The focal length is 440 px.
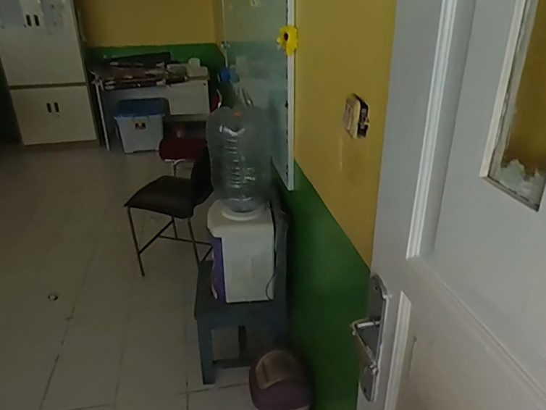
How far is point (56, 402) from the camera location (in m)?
1.896

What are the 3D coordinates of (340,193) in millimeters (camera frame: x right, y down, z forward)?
(175, -31, 1125)

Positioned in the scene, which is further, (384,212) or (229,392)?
(229,392)

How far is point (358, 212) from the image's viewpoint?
3.396 ft

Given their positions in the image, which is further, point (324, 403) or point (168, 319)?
point (168, 319)

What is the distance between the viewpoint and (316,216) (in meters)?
1.662

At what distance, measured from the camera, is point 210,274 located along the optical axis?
181.7 centimetres

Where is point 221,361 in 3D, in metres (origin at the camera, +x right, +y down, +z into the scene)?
(-0.226, 0.691, 1.928)

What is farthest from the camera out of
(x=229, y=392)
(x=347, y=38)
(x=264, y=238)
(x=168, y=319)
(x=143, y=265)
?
(x=143, y=265)

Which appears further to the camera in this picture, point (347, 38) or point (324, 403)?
point (324, 403)

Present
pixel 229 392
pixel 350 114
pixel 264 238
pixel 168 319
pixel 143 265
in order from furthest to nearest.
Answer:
1. pixel 143 265
2. pixel 168 319
3. pixel 229 392
4. pixel 264 238
5. pixel 350 114

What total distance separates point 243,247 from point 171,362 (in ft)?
2.352

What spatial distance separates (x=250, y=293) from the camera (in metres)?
1.808

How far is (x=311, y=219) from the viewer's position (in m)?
1.671

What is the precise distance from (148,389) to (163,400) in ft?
0.278

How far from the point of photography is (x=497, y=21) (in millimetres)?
408

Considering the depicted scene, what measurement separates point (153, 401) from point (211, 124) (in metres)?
1.232

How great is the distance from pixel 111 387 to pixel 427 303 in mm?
1788

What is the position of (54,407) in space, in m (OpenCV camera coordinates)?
(-0.942, 0.873, 1.880)

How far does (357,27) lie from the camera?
143.9 centimetres

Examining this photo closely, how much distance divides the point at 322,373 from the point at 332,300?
31.2 cm

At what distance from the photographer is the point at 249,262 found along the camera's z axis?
5.719 feet

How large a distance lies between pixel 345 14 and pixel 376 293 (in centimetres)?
106.1
